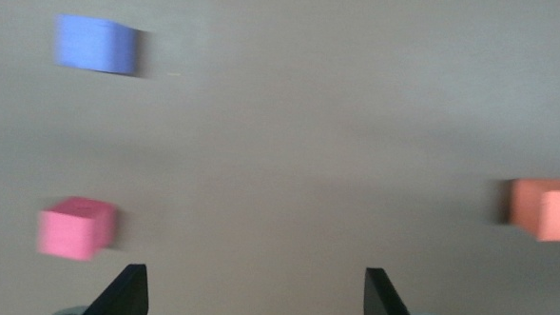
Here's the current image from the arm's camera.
From the end effector fingertips to the orange block it is 42.8 cm.
